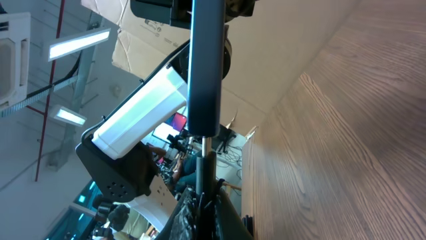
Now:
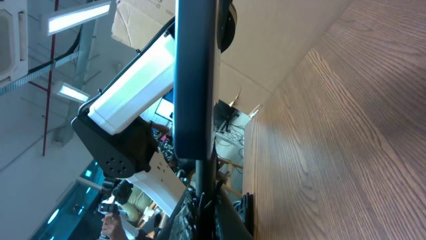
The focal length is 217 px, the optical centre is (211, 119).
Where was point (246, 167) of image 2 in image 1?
[245, 189]
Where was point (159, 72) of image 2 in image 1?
[161, 100]
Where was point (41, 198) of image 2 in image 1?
[31, 227]
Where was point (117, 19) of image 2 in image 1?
[118, 47]
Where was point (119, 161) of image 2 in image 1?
[120, 185]
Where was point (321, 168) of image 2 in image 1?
[318, 188]
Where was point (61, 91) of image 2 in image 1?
[58, 115]
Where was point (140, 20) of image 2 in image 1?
[140, 48]
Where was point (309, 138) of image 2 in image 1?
[304, 159]
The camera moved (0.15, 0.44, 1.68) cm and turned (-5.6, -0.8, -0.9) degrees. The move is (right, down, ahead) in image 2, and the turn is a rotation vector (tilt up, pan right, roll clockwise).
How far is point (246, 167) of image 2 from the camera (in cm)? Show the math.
In image 1: (245, 189)
Lens distortion: small
Corrected for the turn = (245, 189) rotated by (5.6, 0.8, 0.9) degrees = (246, 167)
Parallax in x = 246 - 246 = 0 px, too small to triangulate
Estimated depth: about 76.8 cm
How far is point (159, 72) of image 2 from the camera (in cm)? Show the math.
In image 1: (161, 100)
Lens distortion: small
Corrected for the turn = (161, 100) rotated by (5.6, 0.8, 0.9) degrees = (164, 78)
Parallax in y = 78 - 72 = 6 px, too small to triangulate
Estimated depth: about 27.0 cm
